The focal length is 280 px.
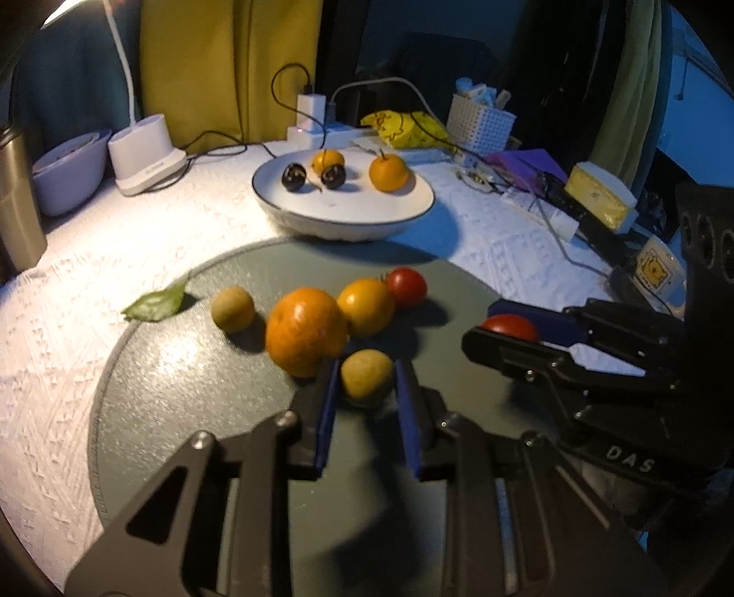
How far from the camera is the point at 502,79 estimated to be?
59.6cm

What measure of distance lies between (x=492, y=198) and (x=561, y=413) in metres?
0.348

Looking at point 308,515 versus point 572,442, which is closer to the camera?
point 572,442

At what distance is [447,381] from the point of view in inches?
6.20

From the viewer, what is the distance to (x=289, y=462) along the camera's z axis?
0.066m

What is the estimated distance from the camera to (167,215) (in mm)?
224

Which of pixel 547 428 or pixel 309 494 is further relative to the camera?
pixel 547 428

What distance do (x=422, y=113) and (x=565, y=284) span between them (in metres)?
0.362

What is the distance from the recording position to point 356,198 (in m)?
0.274

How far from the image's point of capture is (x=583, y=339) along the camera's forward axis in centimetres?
11.6

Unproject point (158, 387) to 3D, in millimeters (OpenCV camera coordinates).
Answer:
(-116, 51, 121)

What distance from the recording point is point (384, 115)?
35.9 centimetres

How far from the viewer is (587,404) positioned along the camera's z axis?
0.229 feet

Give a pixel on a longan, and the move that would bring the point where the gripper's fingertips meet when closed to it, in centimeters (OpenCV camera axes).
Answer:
(366,377), offset (0.1, -0.3, -2.0)

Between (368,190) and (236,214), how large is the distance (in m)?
0.141

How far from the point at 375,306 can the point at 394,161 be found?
0.191m

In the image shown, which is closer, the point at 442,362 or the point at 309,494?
the point at 309,494

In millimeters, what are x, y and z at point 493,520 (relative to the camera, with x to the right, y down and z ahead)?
(27, 47, 41)
